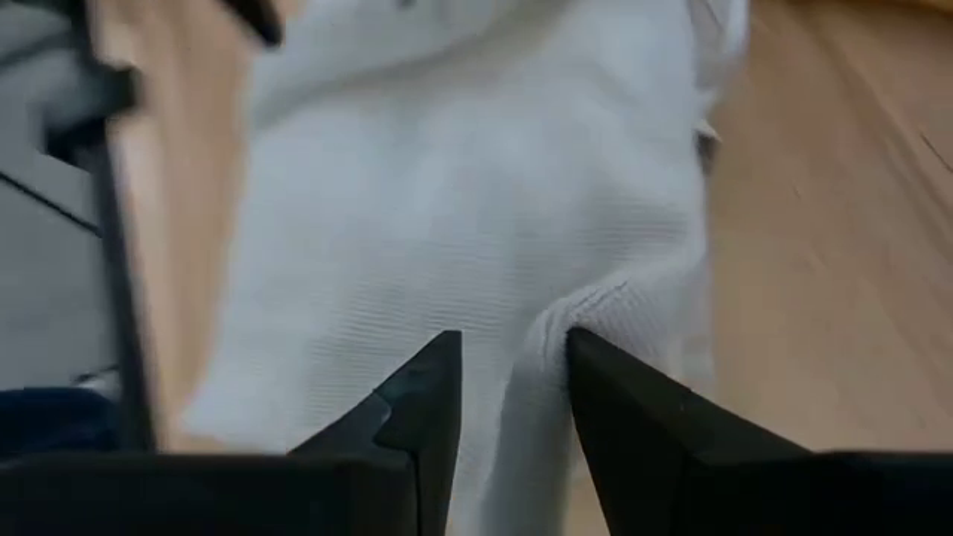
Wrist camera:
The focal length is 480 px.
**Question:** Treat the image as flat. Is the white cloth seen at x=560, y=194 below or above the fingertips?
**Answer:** Above

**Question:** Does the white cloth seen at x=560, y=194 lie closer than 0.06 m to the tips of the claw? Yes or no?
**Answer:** Yes

